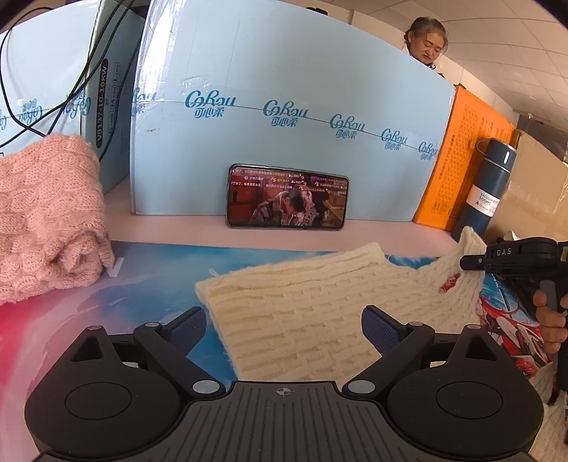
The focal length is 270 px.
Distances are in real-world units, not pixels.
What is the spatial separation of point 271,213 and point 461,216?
1.271ft

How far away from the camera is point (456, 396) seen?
4.8cm

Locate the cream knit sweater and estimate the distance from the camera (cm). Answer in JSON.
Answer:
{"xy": [295, 313], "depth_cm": 18.8}

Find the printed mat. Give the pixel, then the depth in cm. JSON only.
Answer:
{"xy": [107, 295], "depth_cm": 17.5}

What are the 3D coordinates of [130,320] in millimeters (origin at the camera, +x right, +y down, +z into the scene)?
(-112, 55, 164)

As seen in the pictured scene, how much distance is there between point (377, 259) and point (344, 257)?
4.3cm

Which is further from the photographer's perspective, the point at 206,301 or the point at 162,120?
the point at 162,120

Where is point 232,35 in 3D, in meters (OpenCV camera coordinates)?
(-0.055, -0.220, 0.210)

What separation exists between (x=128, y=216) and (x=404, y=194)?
0.422m

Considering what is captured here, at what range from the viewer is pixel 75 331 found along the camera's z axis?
0.451 feet

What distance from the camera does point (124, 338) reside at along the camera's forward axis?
8.2 centimetres

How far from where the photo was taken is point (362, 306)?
21.2cm

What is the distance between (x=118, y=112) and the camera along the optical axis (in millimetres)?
290

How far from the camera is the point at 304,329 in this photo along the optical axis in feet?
0.580

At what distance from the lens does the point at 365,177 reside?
0.370 metres

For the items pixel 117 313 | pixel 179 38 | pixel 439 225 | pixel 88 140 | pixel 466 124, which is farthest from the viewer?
pixel 439 225

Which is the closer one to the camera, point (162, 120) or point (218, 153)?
point (162, 120)

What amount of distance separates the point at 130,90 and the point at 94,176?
216mm

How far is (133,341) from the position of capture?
0.267ft
